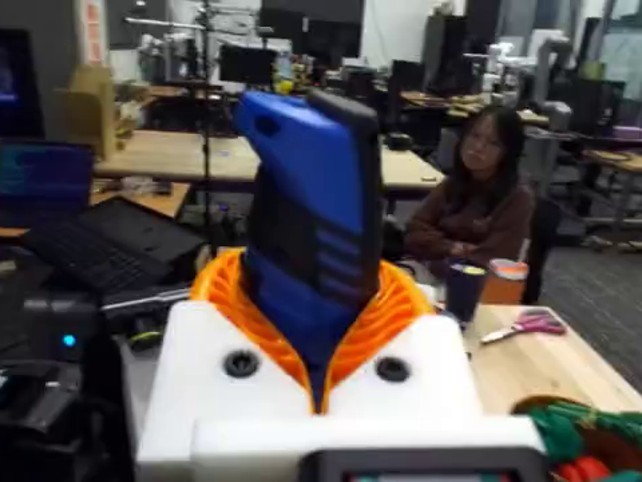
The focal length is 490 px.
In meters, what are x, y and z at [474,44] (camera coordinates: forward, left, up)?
(5.568, -1.736, 2.229)

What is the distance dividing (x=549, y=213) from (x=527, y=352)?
1.080 metres

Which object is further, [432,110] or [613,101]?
[432,110]

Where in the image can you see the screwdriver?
(313, 220)

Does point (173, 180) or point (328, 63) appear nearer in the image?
point (173, 180)

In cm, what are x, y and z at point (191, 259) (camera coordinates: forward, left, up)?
(109.3, 29.0, -4.1)

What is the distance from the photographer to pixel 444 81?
5421 millimetres

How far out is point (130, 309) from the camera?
0.280 metres

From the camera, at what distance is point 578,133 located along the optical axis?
12.734ft

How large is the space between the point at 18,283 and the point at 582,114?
4.268m

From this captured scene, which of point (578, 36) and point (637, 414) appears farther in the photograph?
point (578, 36)

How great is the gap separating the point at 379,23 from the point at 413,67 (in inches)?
31.16

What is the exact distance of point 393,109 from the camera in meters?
5.061

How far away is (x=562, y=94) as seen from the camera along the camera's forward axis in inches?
163.24

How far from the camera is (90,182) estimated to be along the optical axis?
173.3cm

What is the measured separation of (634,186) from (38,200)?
4078 mm

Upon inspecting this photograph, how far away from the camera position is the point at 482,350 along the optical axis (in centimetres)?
84.2

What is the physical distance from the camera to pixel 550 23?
513.4cm
